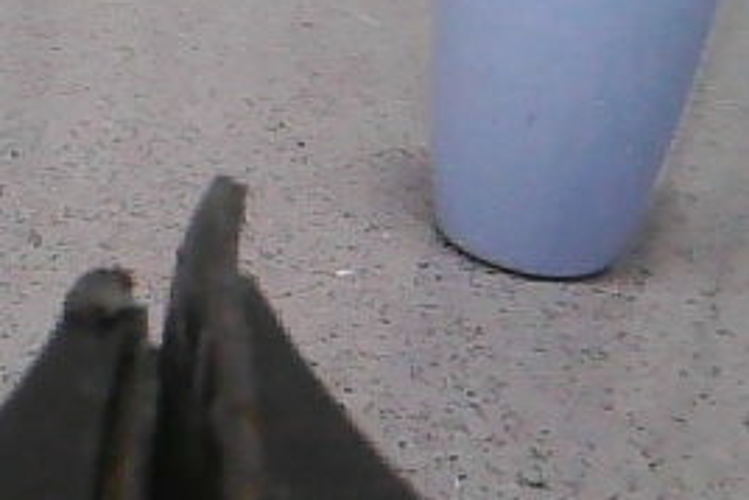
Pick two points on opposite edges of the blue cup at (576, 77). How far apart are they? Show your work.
Actual size ≈ 6.9 cm
Endpoints: (433, 54), (687, 96)
Apparent size = √((687 − 433)² + (96 − 54)²) = 257 px
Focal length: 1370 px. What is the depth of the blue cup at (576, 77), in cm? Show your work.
Distance = focal length × actual size ÷ apparent size = 1370 × 6.9 ÷ 257 = 36.8 cm
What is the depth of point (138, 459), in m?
0.099
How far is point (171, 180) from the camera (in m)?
0.435
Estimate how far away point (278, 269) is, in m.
0.382
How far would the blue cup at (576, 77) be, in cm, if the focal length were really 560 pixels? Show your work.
Distance = focal length × actual size ÷ apparent size = 560 × 6.9 ÷ 257 = 15.0 cm
